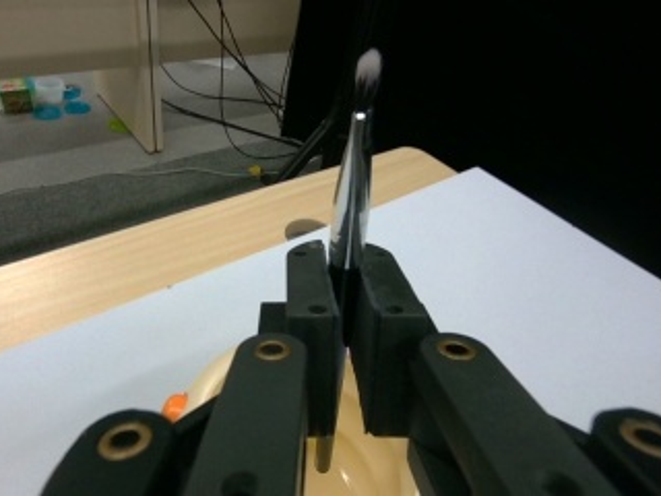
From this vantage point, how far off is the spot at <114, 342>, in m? 0.277 m.
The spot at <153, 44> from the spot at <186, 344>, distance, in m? 1.368 m.
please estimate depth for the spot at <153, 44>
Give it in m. 1.367 m.
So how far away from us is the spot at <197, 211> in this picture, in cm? 42.4 cm.
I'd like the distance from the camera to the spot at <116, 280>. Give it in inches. 13.4 in.
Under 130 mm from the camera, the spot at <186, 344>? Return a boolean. False
